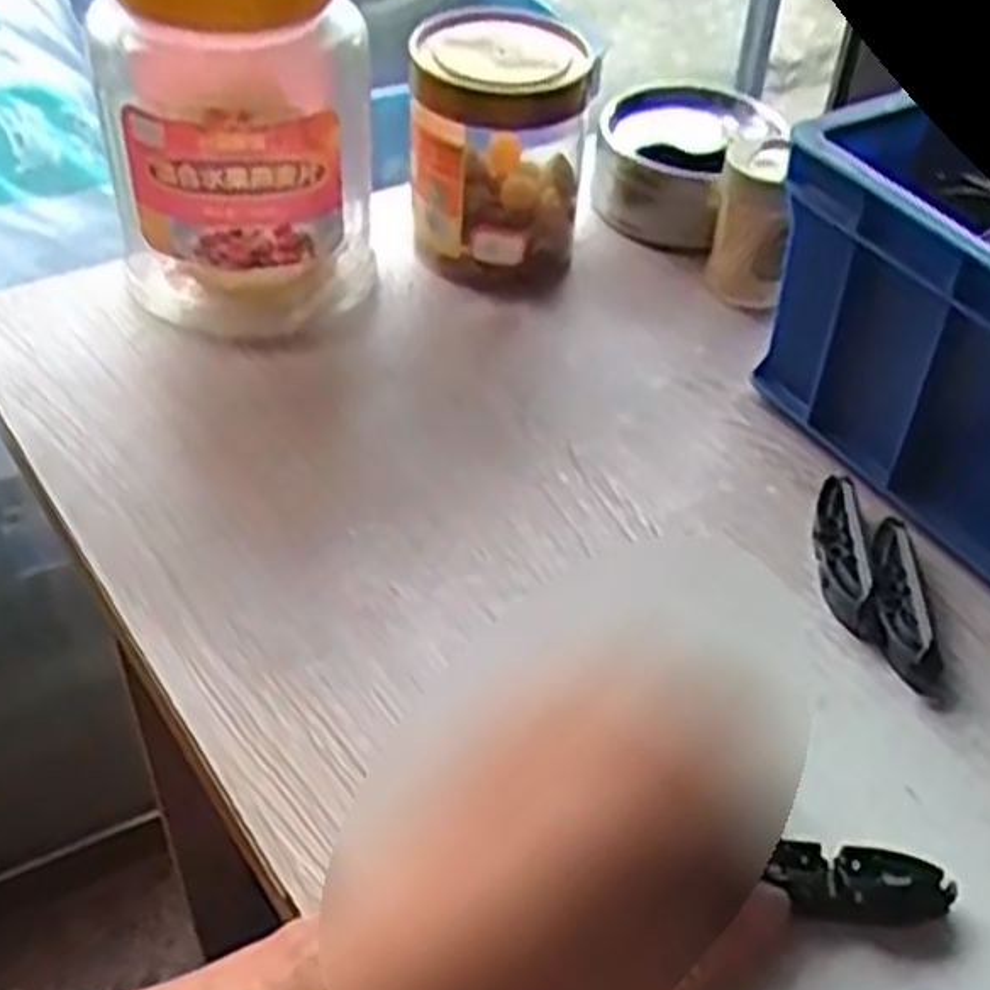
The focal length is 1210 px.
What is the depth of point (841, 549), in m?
0.48
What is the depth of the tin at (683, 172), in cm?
66.6
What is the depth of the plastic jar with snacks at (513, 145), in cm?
61.0
